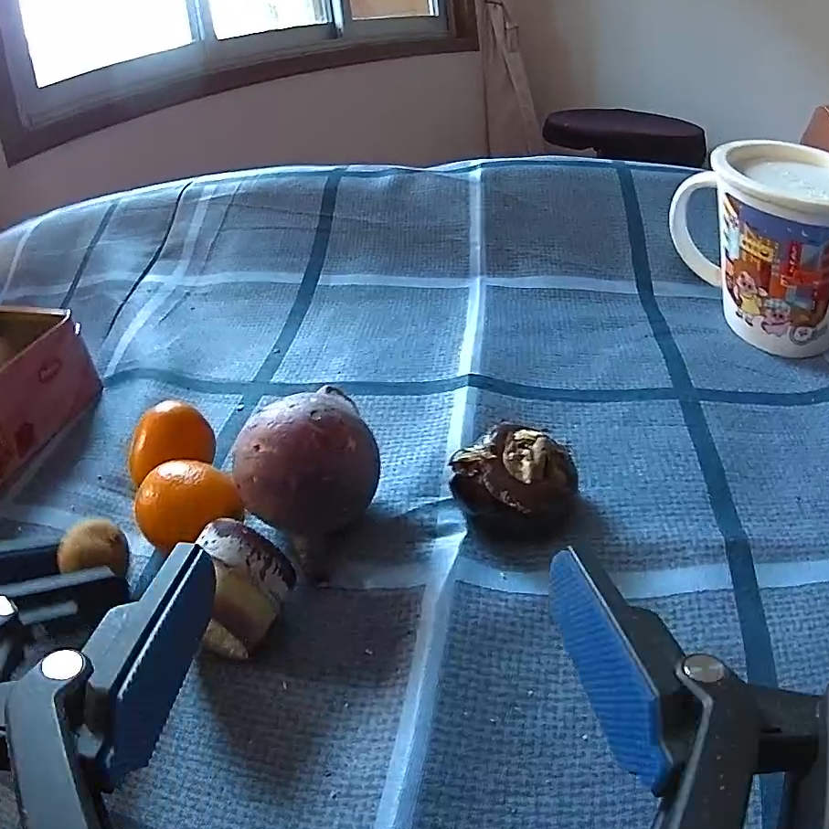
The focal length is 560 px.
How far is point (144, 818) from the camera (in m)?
0.113
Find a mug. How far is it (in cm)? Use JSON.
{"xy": [796, 208], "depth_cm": 19.1}
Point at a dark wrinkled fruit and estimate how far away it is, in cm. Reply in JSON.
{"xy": [512, 481], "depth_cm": 17.6}
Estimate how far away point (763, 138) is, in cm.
165.0
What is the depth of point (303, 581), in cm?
17.9
